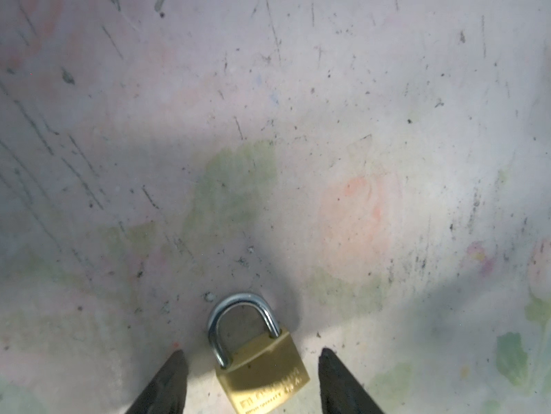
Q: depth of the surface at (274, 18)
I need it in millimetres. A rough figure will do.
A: Its depth is about 98 millimeters.
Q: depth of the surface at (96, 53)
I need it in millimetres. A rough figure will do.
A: Its depth is about 76 millimeters.
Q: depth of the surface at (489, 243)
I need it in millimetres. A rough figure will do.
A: Its depth is about 155 millimeters.
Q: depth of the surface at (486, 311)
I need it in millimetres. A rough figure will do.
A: Its depth is about 159 millimeters.
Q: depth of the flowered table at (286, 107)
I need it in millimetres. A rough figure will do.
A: Its depth is about 102 millimeters.
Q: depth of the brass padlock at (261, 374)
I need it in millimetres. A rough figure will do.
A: Its depth is about 94 millimeters.
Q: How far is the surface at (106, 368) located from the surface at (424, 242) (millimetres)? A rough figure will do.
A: Somewhere around 162 millimeters.
